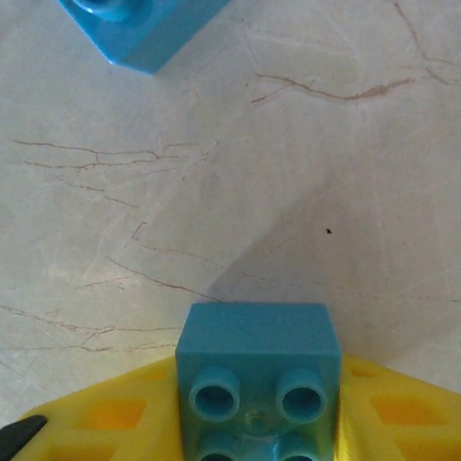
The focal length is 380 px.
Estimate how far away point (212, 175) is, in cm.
8.0
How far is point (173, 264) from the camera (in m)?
0.087
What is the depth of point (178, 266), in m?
0.087
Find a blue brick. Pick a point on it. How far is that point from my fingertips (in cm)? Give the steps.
Where the fingertips would meet: pixel (257, 374), depth ≈ 9.3 cm
Blue brick: pixel (258, 365), depth ≈ 7.1 cm
Ahead = object depth - fingertip depth = 7.1 - 9.3 = -2.2 cm
Right of the fingertips ≈ 0.0 cm
Down from the fingertips ≈ -1.0 cm
Total distance = √(ahead² + right² + down²) = √((-2.2)² + 0.0² + (-1.0)²) = 2.4 cm
